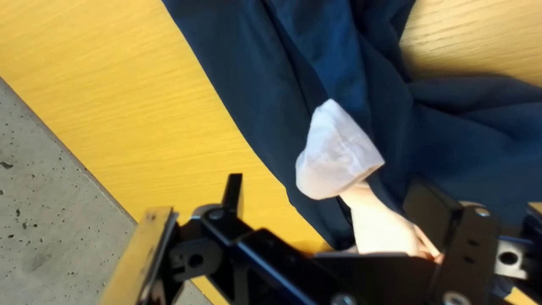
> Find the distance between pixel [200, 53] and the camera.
9.3 inches from the camera.
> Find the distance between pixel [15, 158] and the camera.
12.8 inches from the camera.
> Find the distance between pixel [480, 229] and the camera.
3.8 inches from the camera.
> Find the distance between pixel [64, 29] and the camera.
10.3 inches from the camera.
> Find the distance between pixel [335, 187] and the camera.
6.6 inches from the camera.
